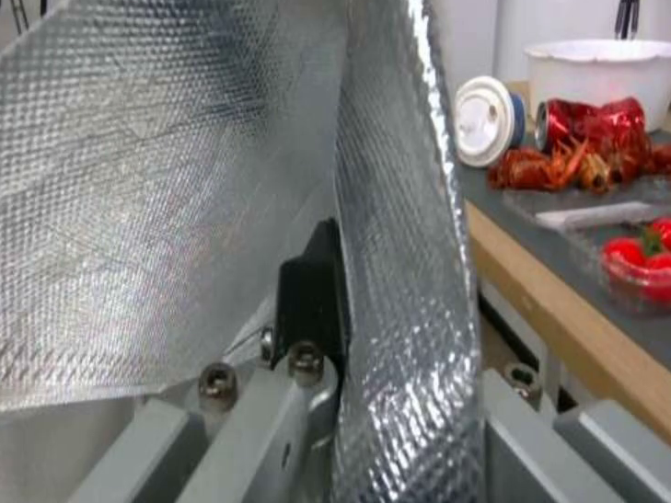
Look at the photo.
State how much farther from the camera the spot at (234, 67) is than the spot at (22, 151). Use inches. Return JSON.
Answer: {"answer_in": 0.9}
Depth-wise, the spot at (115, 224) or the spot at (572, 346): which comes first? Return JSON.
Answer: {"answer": "spot at (115, 224)"}
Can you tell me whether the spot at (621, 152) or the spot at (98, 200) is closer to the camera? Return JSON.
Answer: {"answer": "spot at (98, 200)"}
